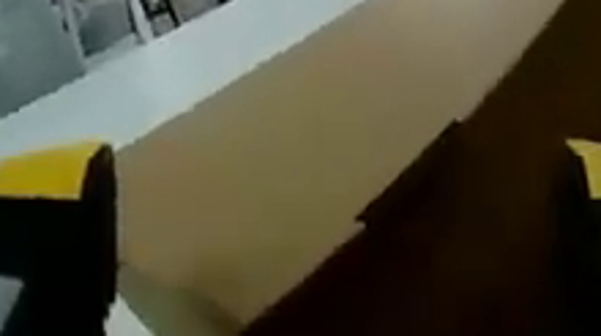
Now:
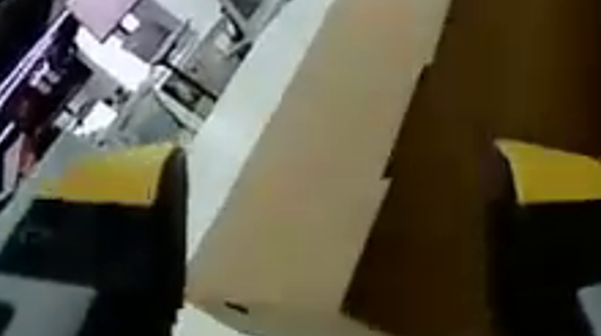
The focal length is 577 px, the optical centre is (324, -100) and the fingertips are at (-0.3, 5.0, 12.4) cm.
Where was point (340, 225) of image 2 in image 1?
[280, 236]
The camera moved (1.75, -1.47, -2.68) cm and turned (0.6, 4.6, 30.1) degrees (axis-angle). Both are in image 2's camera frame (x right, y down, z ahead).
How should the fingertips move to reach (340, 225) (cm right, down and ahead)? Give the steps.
Match in image 1: (280, 236)
Lens distortion: too large to triangulate
Depth by eye ≈ 14.1 cm
Right of the camera ≈ 0.4 cm
Down from the camera ≈ 9.0 cm
From the fingertips = (right, down, depth) - fingertips = (0.4, 9.0, 14.1) - (-0.3, 5.0, 12.4) = (0.7, 4.0, 1.7) cm
Between the fingers? no
